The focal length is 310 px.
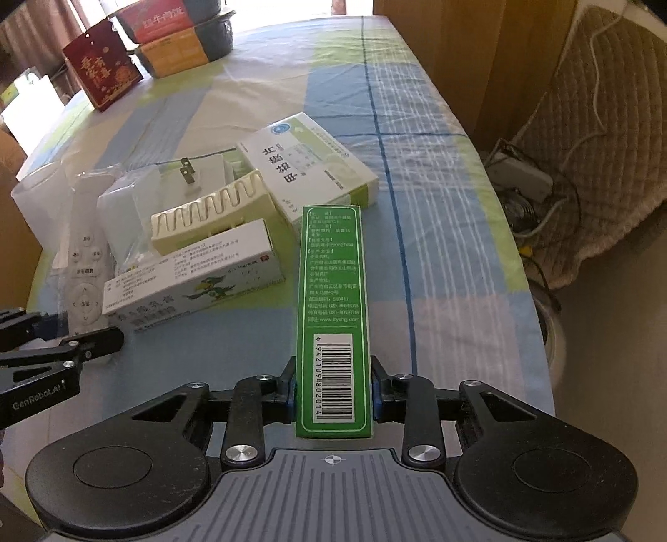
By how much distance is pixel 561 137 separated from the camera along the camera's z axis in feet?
1.620

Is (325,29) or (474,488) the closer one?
(474,488)

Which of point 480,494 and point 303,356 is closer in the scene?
point 480,494

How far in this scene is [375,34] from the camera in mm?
393

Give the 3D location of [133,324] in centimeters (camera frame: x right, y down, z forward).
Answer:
(-13.9, 2.5, 18.6)

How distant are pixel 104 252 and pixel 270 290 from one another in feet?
0.429

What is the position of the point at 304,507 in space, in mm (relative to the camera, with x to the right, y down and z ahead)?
(-5, 37, 44)

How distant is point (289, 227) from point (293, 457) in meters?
0.171

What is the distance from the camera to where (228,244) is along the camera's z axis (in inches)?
7.02

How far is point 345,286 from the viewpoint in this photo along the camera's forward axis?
0.410ft

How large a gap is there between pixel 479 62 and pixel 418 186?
61.5cm

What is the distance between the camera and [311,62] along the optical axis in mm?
350

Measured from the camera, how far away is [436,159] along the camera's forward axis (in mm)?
249

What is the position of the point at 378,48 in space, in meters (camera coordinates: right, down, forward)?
(0.071, -0.363, 0.364)

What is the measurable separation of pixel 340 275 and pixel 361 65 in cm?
36.2

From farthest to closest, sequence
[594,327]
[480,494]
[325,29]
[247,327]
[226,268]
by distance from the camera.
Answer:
[594,327] > [325,29] > [247,327] > [226,268] > [480,494]

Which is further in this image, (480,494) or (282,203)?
(282,203)

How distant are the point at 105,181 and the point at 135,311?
112mm

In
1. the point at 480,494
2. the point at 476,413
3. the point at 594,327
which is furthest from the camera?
the point at 594,327

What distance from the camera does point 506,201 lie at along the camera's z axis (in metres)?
0.581

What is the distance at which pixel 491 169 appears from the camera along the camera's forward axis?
0.609 metres

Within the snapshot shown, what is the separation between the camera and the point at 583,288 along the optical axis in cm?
50.5

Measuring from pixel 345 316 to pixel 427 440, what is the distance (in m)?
0.064
